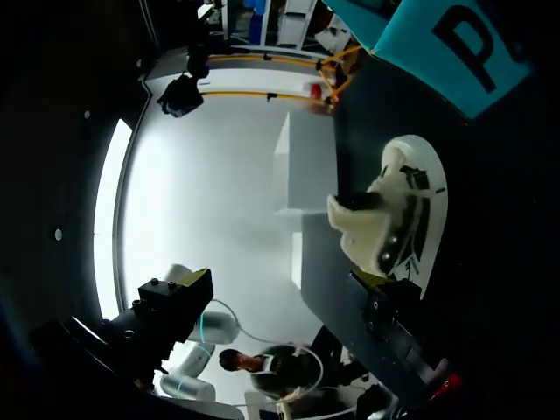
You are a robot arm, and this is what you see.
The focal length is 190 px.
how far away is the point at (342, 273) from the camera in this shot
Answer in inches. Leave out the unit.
17.1

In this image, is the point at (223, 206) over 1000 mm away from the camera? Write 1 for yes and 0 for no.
1

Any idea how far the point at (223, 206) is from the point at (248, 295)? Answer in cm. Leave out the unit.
87.1

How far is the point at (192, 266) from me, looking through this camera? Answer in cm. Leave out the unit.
154.0

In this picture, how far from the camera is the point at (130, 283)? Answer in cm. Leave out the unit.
140.4

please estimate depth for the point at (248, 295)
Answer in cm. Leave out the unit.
157.7

